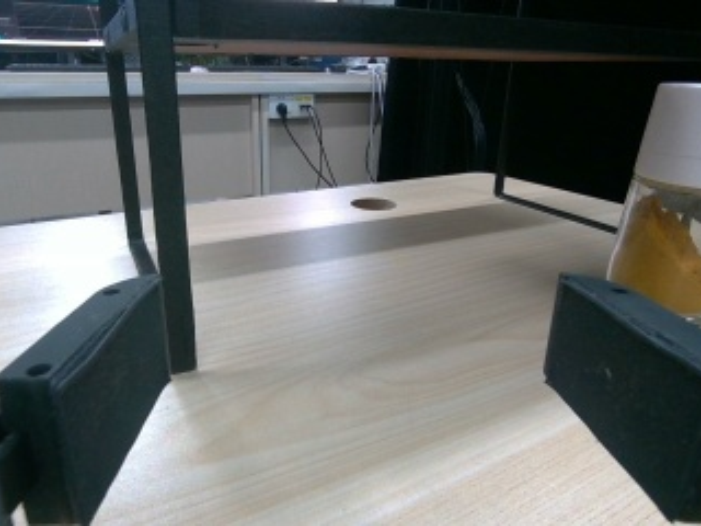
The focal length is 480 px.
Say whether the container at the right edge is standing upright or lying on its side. Standing upright
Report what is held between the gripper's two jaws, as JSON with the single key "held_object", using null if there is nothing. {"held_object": null}
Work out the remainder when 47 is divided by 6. The remainder is 5
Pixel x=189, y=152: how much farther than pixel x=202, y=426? Around 1.221 meters, I think.
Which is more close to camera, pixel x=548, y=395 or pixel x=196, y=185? Closer: pixel x=548, y=395
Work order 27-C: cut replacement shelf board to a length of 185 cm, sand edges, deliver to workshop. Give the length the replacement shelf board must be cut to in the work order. The replacement shelf board must be cut to 185 cm.
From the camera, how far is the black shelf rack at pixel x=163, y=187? Somewhere near 0.139 meters.
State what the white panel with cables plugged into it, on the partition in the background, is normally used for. Supplying electrical power
